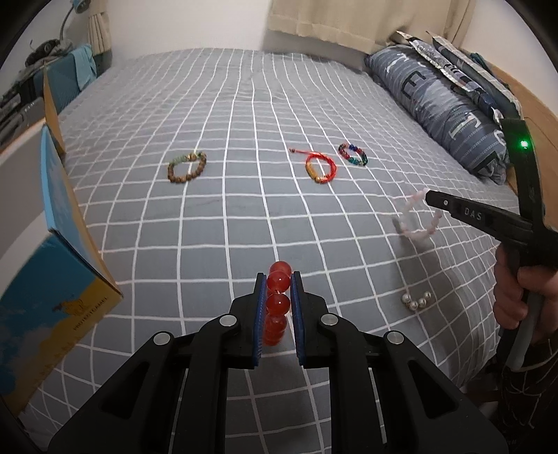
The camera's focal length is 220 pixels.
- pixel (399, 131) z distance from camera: 575 millimetres
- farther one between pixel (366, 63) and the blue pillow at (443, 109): Pixel (366, 63)
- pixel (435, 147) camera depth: 580 millimetres
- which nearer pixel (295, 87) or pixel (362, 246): Pixel (362, 246)
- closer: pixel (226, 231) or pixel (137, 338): Pixel (137, 338)
